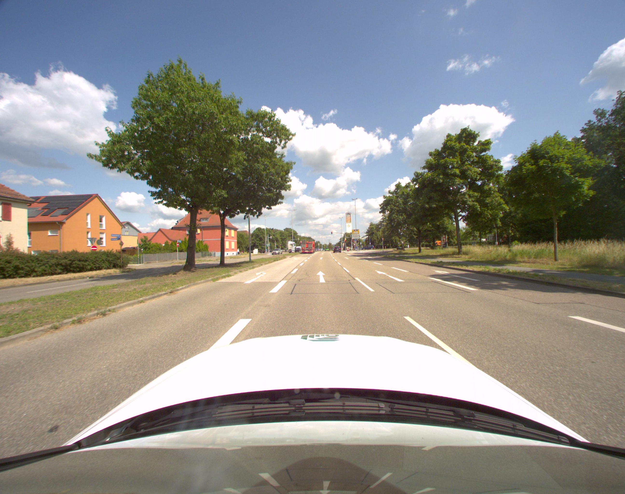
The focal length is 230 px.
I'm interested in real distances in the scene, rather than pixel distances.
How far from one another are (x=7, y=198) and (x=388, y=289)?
30690 millimetres

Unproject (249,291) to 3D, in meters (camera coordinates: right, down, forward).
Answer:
(-2.42, 1.60, 8.39)

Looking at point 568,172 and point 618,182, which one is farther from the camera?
point 618,182

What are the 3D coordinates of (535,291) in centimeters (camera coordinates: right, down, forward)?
(737, 151, 788)

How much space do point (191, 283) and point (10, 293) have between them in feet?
27.1

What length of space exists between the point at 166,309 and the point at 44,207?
49660 millimetres

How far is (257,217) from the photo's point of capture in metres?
22.7

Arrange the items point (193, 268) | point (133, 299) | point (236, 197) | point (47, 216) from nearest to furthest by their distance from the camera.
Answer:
1. point (133, 299)
2. point (193, 268)
3. point (236, 197)
4. point (47, 216)

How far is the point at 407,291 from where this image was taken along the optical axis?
7.96 metres

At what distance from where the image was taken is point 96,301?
652 centimetres

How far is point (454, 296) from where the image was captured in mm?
7107

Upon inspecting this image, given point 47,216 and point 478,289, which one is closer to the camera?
point 478,289

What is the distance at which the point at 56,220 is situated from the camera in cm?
3339

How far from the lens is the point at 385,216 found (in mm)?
43562

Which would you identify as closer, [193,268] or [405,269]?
[193,268]

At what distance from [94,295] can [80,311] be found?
2.55 m

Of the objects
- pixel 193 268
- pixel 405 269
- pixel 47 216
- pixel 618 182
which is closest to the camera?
pixel 193 268

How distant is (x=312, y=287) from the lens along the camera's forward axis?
8.88 m

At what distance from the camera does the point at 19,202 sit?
20.3 m

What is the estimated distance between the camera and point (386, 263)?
22.3 meters

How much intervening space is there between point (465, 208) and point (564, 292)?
62.9 ft

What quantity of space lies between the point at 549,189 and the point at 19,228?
4114 centimetres

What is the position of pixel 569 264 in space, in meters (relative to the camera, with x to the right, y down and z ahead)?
(14.13, 1.01, 13.06)
